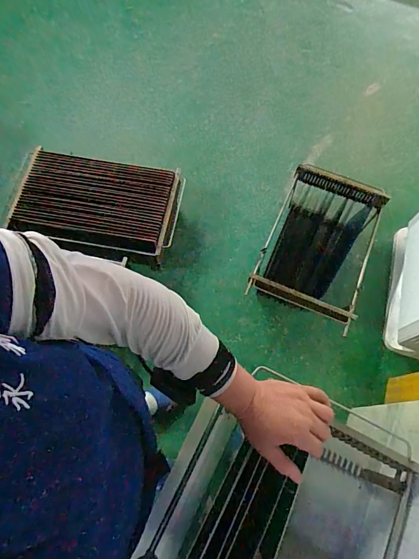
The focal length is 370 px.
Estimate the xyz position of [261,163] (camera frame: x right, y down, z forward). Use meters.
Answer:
(0.277, -0.619, 1.963)

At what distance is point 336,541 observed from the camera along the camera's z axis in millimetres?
882

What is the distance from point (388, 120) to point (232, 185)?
906 millimetres

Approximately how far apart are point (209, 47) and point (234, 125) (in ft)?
2.043

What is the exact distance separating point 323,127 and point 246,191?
56.9 cm

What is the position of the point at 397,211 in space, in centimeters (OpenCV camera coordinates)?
(94.5, -34.1, 185.1)

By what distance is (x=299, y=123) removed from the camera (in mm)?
2030

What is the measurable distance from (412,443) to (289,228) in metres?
1.089

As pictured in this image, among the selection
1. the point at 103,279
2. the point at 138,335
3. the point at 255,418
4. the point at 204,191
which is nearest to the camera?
the point at 103,279

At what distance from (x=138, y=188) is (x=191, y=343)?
1.270 meters

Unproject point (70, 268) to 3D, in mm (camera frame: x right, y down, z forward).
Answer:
(-127, -10, 335)

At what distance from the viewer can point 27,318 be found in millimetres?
304

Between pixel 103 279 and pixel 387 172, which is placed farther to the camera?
pixel 387 172

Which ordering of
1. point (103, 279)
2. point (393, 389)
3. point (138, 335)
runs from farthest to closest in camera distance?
point (393, 389) → point (138, 335) → point (103, 279)

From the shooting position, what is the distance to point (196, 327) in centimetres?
46.8

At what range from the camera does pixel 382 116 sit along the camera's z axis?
6.485ft

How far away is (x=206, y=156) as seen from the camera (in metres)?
2.010

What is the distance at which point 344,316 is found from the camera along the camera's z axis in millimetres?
1386

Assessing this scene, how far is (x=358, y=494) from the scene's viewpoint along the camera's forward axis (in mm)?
900

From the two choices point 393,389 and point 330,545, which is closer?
point 330,545

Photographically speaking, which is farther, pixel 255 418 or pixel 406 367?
pixel 406 367

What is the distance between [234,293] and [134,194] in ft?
2.019

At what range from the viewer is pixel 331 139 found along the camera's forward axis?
1.956 meters
